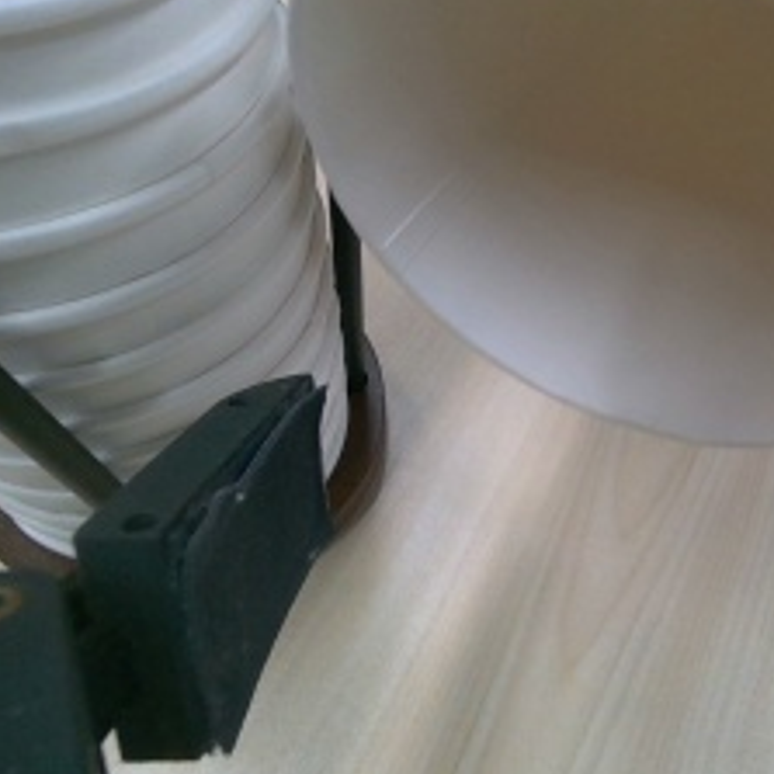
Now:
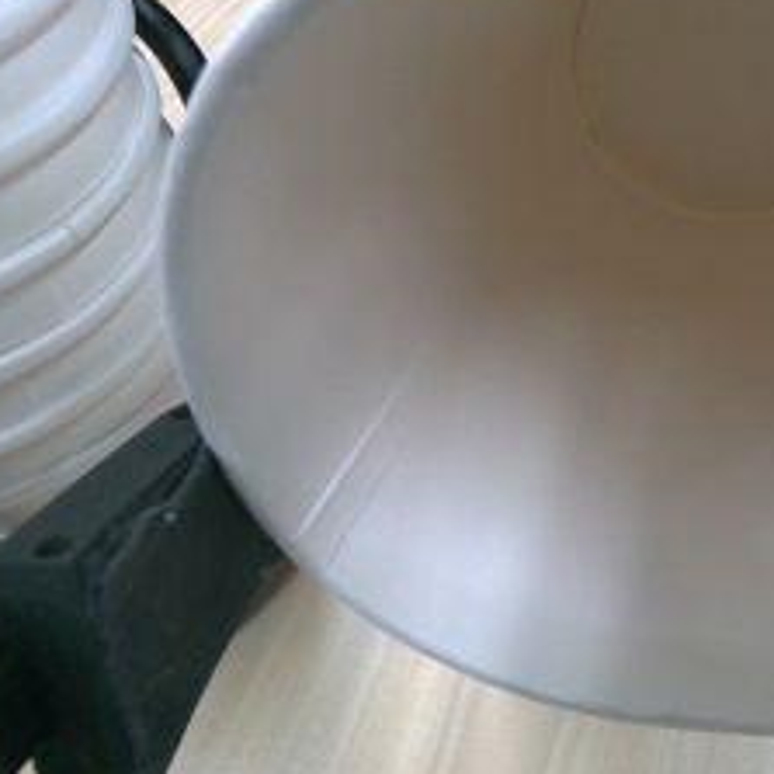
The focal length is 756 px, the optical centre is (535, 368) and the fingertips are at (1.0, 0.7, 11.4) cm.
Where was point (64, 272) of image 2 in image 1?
[196, 207]
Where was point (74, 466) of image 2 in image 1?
[175, 397]
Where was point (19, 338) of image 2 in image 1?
[148, 266]
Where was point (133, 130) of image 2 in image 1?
[270, 75]
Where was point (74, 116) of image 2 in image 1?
[226, 55]
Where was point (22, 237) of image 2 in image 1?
[166, 169]
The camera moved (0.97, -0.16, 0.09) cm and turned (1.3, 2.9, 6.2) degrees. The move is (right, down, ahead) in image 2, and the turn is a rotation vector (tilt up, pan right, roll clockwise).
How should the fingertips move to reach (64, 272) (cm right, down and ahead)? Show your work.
Same point in image 1: (196, 207)
Lens distortion: small
Corrected for the turn = (196, 207) rotated by (-1.3, -2.9, -6.2) degrees = (136, 261)
Parallax in x = 136 − 64 = 72 px
Pixels from centre = 136 − 535 = -399 px
Depth = (focal length × move right − pixels from centre × move ahead) / parallax = (756 × 0.97 − (-399) × 0.09) / 72 = (733.32 − (-35.91)) / 72 = 769.23 / 72 = 10.7 cm
Right of the camera = (x − centre x) × depth / focal length = (64 − 535) × 10.7 / 756 = -6.7 cm
Down from the camera = (y − centre y) × depth / focal length = (272 − 368) × 10.7 / 756 = -1.4 cm
From the fingertips = (right, down, depth) − fingertips = (-6.7, -1.4, 10.7) − (1.0, 0.7, 11.4) = (-7.7, -2.1, -0.7) cm
Between the fingers? no
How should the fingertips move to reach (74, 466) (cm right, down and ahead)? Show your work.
Same point in image 1: (175, 397)
Lens distortion: small
Corrected for the turn = (175, 397) rotated by (-1.3, -2.9, -6.2) degrees = (133, 457)
Parallax in x = 133 − 74 = 59 px
Pixels from centre = 133 − 535 = -402 px
Depth = (focal length × move right − pixels from centre × move ahead) / parallax = (756 × 0.97 − (-402) × 0.09) / 59 = (733.32 − (-36.18)) / 59 = 769.5 / 59 = 13.0 cm
Right of the camera = (x − centre x) × depth / focal length = (74 − 535) × 13.0 / 756 = -7.9 cm
Down from the camera = (y − centre y) × depth / focal length = (466 − 368) × 13.0 / 756 = 1.7 cm
From the fingertips = (right, down, depth) − fingertips = (-7.9, 1.7, 13.0) − (1.0, 0.7, 11.4) = (-8.9, 1.0, 1.6) cm
Between the fingers? no
